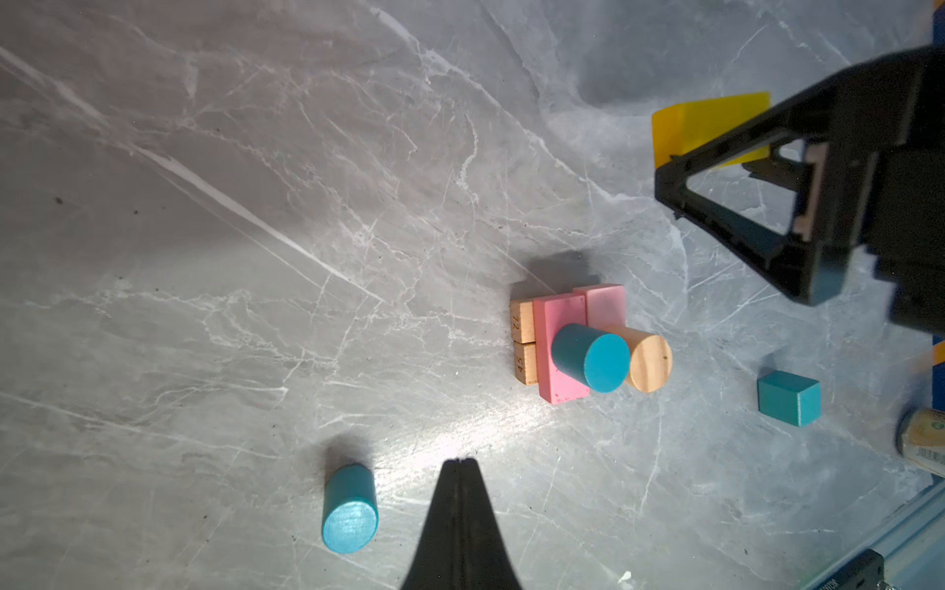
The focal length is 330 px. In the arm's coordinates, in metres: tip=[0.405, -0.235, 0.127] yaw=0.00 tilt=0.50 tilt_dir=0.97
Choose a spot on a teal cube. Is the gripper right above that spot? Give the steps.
Teal cube: at (789, 394)
Spot straight below the gripper: (401, 368)
Error right in the image ≈ 0.323 m
Error up in the image ≈ -0.044 m
Image right, in the arm's axes = (cos(yaw), sin(yaw)) = (cos(0.00), sin(0.00)) = (1.000, 0.000)
Image up, in the arm's axes = (-sin(yaw), cos(yaw)) = (0.000, 1.000)
Move = error right * image right + error up * image up = 0.323 * (1.000, 0.000) + (-0.044) * (0.000, 1.000) = (0.323, -0.044) m
New position = tip + move = (0.405, -0.235) + (0.323, -0.044) = (0.728, -0.279) m
Length of the move = sqrt(0.323^2 + (-0.044)^2) = 0.326 m
Lined up (within 0.02 m)? 0.326 >= 0.02, so no
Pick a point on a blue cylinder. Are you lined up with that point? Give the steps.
Blue cylinder: at (588, 353)
Spot straight below the gripper: (401, 368)
Error right in the image ≈ 0.087 m
Error up in the image ≈ 0.016 m
Image right, in the arm's axes = (cos(yaw), sin(yaw)) = (cos(0.00), sin(0.00)) = (1.000, 0.000)
Image up, in the arm's axes = (-sin(yaw), cos(yaw)) = (0.000, 1.000)
Move = error right * image right + error up * image up = 0.087 * (1.000, 0.000) + 0.016 * (0.000, 1.000) = (0.087, 0.016) m
New position = tip + move = (0.405, -0.235) + (0.087, 0.016) = (0.492, -0.219) m
Length of the move = sqrt(0.087^2 + 0.016^2) = 0.088 m
Lined up (within 0.02 m)? 0.088 >= 0.02, so no
